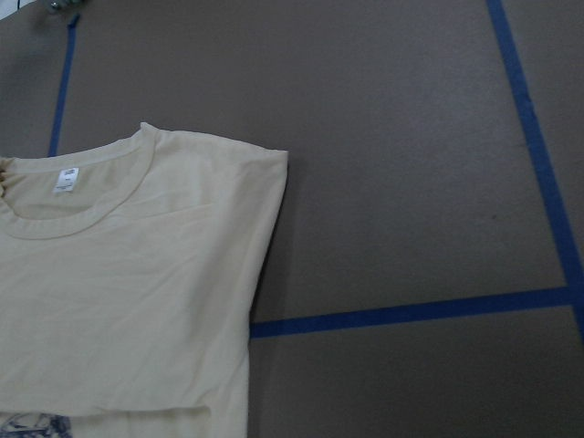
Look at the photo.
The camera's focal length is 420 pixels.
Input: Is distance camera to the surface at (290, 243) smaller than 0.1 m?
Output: Nope
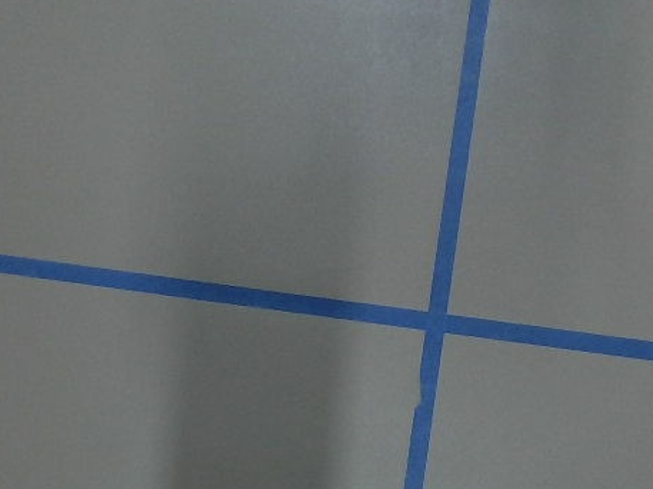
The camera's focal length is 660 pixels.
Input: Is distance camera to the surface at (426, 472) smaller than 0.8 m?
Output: Yep
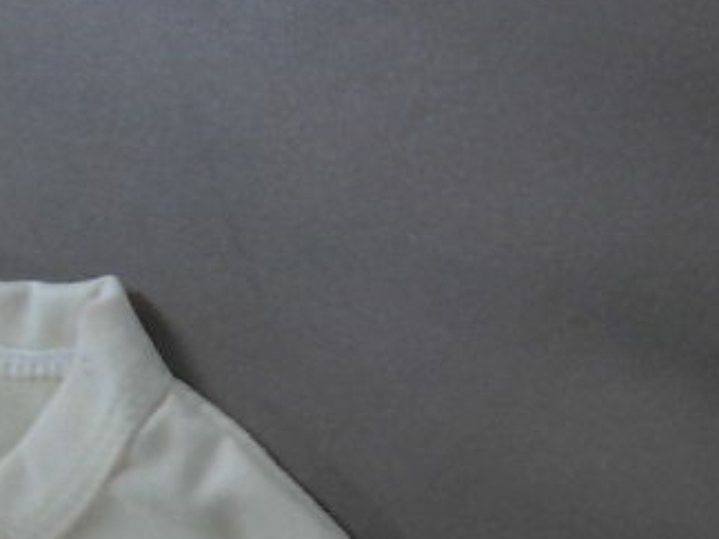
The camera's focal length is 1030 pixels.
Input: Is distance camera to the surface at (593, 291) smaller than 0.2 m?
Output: Yep
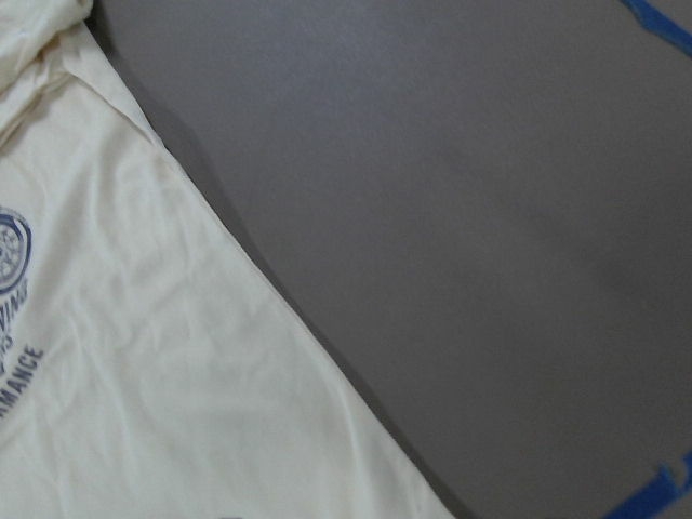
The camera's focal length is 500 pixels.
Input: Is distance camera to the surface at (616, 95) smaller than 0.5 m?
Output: Yep
